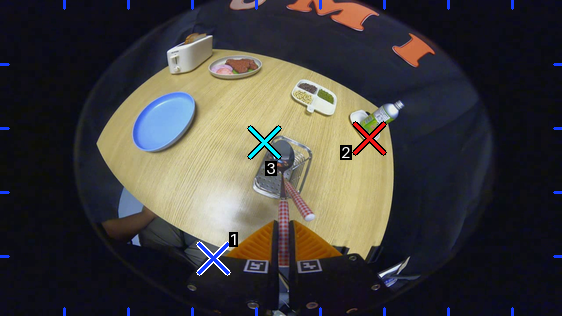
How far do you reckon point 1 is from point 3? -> ~0.305 m
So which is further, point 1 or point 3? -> point 3
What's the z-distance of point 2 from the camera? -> ~0.435 m
